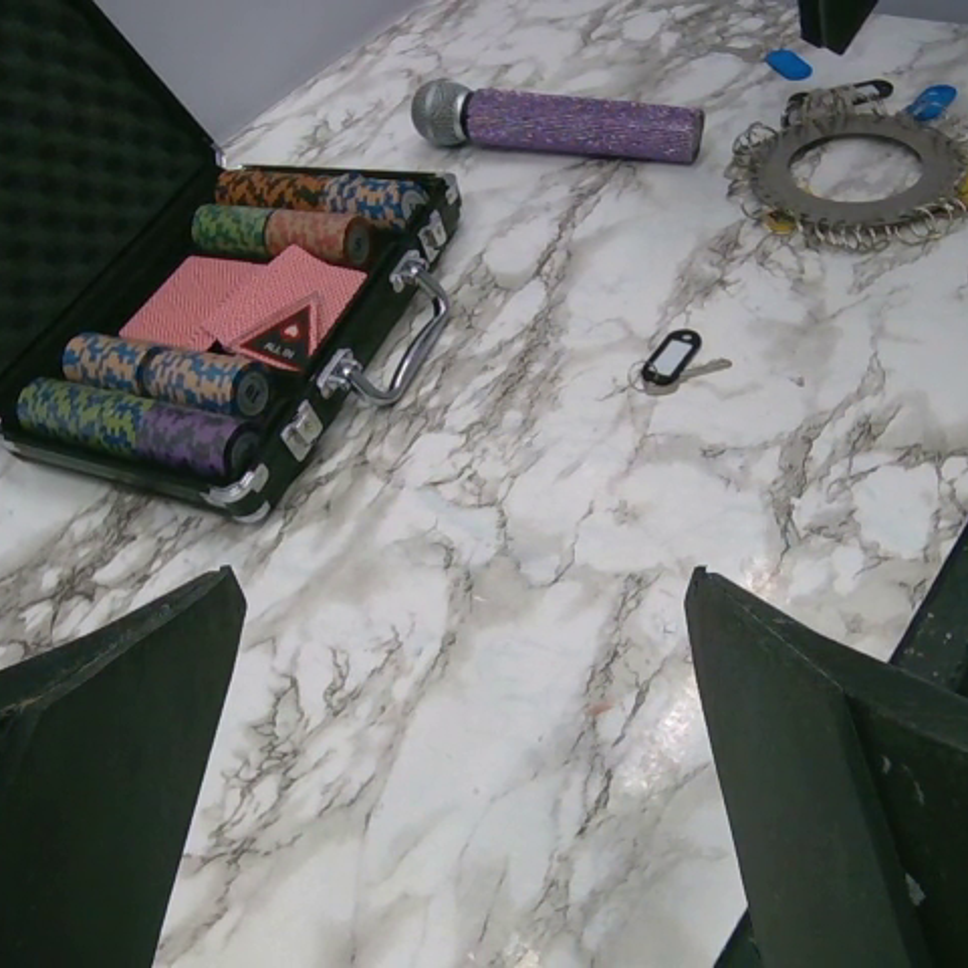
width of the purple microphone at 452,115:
0.040 meters.
